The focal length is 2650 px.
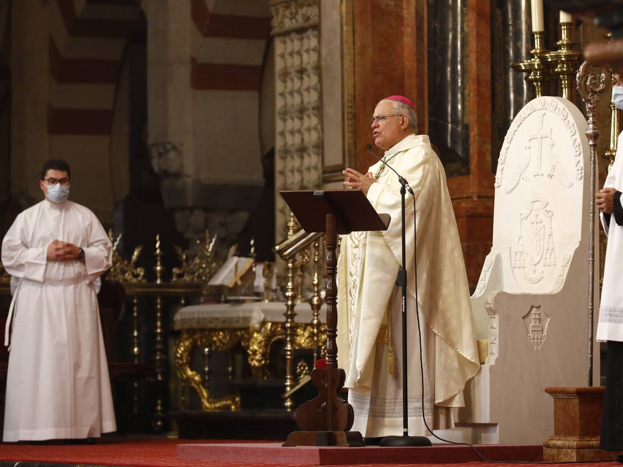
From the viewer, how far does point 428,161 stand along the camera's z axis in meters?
14.1

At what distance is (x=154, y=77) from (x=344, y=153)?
26.1ft

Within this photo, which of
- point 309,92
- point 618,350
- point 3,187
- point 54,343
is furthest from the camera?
point 3,187

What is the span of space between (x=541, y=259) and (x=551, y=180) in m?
0.44

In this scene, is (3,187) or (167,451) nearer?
(167,451)

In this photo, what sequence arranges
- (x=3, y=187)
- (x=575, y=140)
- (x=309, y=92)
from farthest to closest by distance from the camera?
1. (x=3, y=187)
2. (x=309, y=92)
3. (x=575, y=140)

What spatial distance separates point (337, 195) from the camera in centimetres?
1230

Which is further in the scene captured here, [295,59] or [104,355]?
[295,59]

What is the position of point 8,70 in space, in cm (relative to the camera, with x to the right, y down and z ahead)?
(-484, -260, 4242)

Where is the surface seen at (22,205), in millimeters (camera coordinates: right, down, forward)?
(-3993, -384, 36699)

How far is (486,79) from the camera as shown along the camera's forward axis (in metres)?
20.0

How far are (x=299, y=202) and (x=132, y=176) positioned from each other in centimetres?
2797

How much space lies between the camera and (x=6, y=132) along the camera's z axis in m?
43.2

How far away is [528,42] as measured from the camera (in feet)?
64.7

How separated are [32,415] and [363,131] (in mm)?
5182

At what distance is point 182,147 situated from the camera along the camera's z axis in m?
29.1

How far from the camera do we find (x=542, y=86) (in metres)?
16.5

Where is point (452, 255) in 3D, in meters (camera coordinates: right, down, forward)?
(0.75, 0.11, 14.12)

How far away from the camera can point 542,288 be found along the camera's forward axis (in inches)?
579

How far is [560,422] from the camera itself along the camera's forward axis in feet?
41.4

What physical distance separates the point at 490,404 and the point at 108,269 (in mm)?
5533

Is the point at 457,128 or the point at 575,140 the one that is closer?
the point at 575,140

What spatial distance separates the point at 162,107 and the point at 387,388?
632 inches
